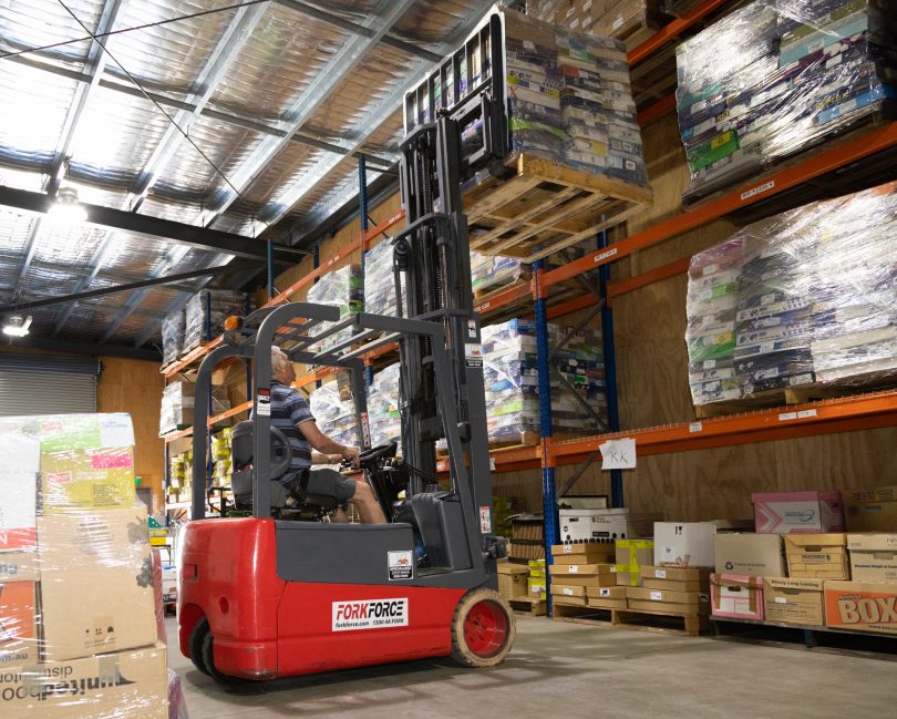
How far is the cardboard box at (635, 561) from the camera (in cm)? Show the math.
Opposite edges: (634, 539), (634, 586)
Actual size ≈ 33.8 cm
Size in the image = 586 - 539 = 47 px
Focal length ≈ 830 px
Distance from the camera = focal length × actual size / size in the image = 830 × 33.8 / 47 = 596.9 cm
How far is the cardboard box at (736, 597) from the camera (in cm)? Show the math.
Opposite edges: (710, 596), (763, 596)
Actual size ≈ 32.8 cm
Size in the image = 763 - 710 = 53 px
Distance from the camera = focal length × actual size / size in the image = 830 × 32.8 / 53 = 513.7 cm
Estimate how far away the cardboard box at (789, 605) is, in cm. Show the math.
Opposite edges: (763, 599), (824, 599)
Actual size ≈ 34.9 cm
Size in the image = 824 - 763 = 61 px
Distance from the camera = focal length × actual size / size in the image = 830 × 34.9 / 61 = 474.9 cm
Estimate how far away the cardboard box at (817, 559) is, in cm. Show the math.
Opposite edges: (785, 556), (848, 556)
Actual size ≈ 36.0 cm
Size in the image = 848 - 785 = 63 px
Distance from the camera = focal length × actual size / size in the image = 830 × 36.0 / 63 = 474.3 cm
